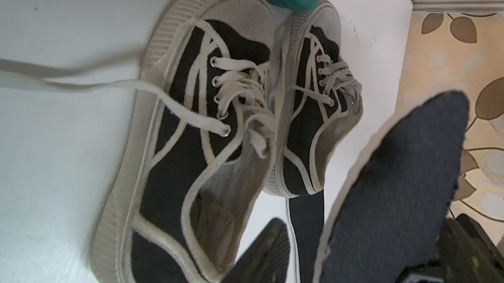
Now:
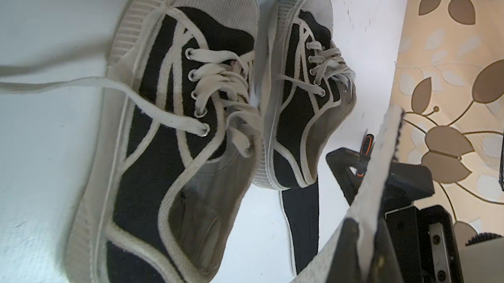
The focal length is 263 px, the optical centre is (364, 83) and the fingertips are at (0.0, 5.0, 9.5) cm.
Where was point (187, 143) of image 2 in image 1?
[210, 142]
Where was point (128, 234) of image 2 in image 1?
[154, 225]
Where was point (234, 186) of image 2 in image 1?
[248, 188]
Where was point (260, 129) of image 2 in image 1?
[275, 132]
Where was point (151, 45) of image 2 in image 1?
[181, 53]
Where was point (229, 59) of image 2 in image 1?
[248, 67]
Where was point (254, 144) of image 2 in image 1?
[270, 146]
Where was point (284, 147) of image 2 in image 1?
[294, 154]
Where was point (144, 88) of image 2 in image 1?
[173, 91]
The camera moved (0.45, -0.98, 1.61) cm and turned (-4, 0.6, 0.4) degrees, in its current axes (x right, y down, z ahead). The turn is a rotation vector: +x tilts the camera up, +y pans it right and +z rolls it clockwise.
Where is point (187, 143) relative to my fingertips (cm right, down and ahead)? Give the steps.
In image 1: (210, 142)
Lens distortion: small
With the camera's turn undone = (210, 142) rotated by (4, -0.6, -0.4) degrees = (209, 124)
Disparity in x = 209 - 187 = 22 px
Pixels from centre = 209 - 364 = -155 px
Depth = (focal length · move right - pixels from centre · move ahead) / disparity = (263 · 0.45 - (-155) · 1.61) / 22 = (118.35 - (-249.55)) / 22 = 367.9 / 22 = 16.7 cm
Right of the camera ≈ -11.3 cm
Down from the camera ≈ 3.5 cm
Offset = (right, down, depth) - fingertips = (-11.3, 3.5, 16.7) - (0.0, 5.0, 9.5) = (-11.3, -1.5, 7.2) cm
Between the fingers? no
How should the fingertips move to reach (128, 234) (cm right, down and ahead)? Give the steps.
In image 1: (154, 225)
Lens distortion: small
With the camera's turn undone = (154, 225) rotated by (4, -0.6, -0.4) degrees = (158, 205)
Disparity in x = 158 - 128 = 30 px
Pixels from centre = 158 - 364 = -206 px
Depth = (focal length · move right - pixels from centre · move ahead) / disparity = (263 · 0.45 - (-206) · 1.61) / 30 = (118.35 - (-331.66)) / 30 = 450.01 / 30 = 15.0 cm
Right of the camera ≈ -13.5 cm
Down from the camera ≈ 8.1 cm
Offset = (right, down, depth) - fingertips = (-13.5, 8.1, 15.0) - (0.0, 5.0, 9.5) = (-13.5, 3.1, 5.5) cm
Between the fingers? no
